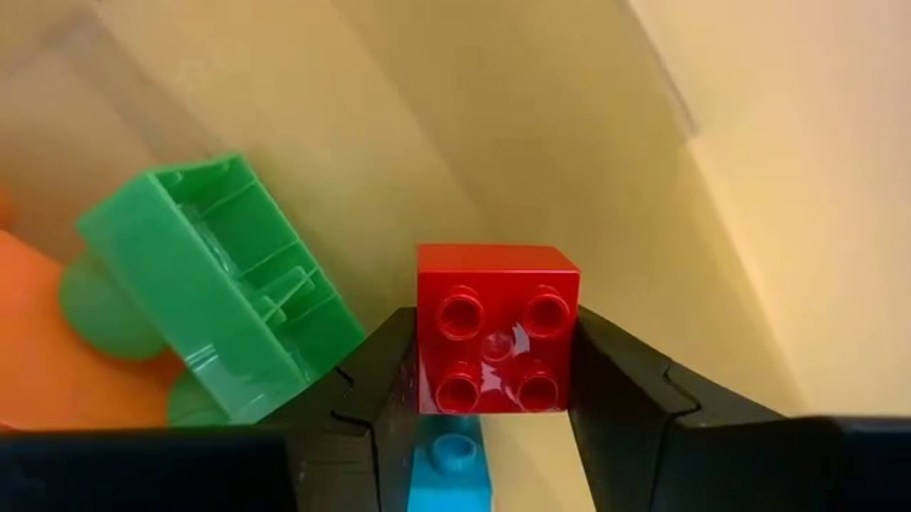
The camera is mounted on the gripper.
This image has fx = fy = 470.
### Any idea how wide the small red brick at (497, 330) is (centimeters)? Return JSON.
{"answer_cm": 3.1}

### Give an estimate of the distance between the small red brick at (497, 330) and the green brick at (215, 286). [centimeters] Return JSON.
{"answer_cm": 5.3}

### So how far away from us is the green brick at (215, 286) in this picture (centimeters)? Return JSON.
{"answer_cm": 8.4}

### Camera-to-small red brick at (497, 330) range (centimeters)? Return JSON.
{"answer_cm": 9.2}

